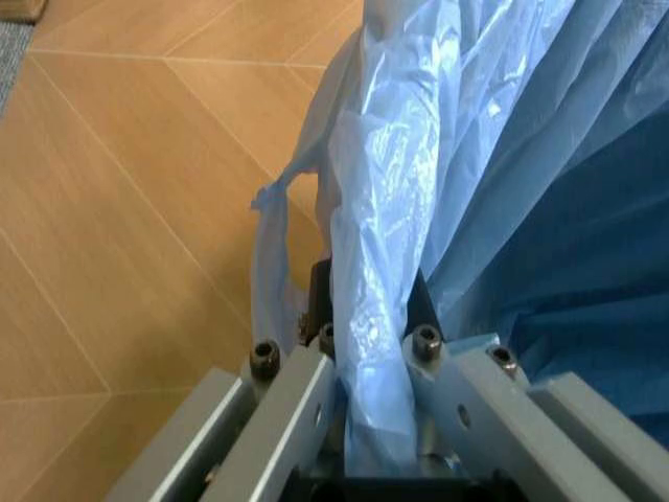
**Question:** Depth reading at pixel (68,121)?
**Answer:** about 484 millimetres

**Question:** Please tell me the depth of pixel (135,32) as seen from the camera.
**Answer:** about 560 millimetres

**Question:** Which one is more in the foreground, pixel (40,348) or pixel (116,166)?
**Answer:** pixel (40,348)

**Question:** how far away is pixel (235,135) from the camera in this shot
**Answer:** about 509 millimetres

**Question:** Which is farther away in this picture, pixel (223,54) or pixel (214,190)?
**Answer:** pixel (223,54)

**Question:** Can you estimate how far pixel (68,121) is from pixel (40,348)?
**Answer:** about 256 millimetres

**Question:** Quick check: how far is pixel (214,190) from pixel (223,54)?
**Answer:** about 214 millimetres

